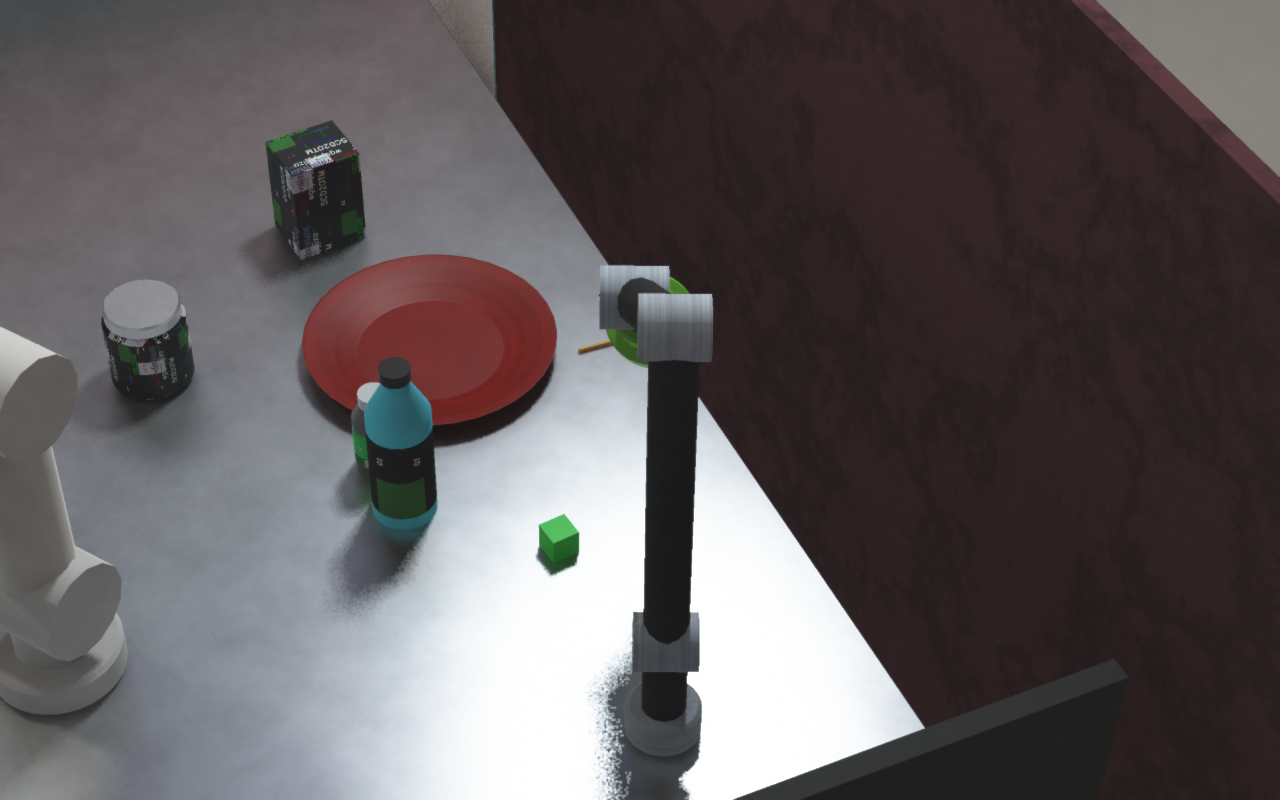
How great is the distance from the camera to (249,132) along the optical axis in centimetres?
274.2

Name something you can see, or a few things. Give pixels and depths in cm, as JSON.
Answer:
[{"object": "bottle", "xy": [400, 449], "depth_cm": 221.4}, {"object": "box", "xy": [316, 189], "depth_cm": 252.7}]

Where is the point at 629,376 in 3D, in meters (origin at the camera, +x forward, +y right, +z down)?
(2.452, -0.011, -0.024)

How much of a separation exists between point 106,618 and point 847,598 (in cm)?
106.8

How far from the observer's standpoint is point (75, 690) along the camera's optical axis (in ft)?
6.895

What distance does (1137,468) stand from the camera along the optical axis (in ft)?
7.023

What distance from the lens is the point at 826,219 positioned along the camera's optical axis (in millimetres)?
2622

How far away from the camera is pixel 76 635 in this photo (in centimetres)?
207.2

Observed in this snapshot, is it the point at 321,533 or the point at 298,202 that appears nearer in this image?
the point at 321,533

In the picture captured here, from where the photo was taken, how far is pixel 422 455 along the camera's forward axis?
87.90 inches

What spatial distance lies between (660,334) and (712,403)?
1327 mm

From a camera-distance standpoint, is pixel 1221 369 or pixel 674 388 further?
pixel 1221 369

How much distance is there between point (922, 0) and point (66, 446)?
3.134 feet

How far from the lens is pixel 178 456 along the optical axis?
7.735 feet

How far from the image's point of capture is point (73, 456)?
2.355 m

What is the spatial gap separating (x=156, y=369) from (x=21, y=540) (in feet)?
1.371

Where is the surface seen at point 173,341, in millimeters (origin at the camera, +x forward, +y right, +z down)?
(2373, -469, -59)

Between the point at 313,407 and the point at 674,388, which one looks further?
the point at 313,407
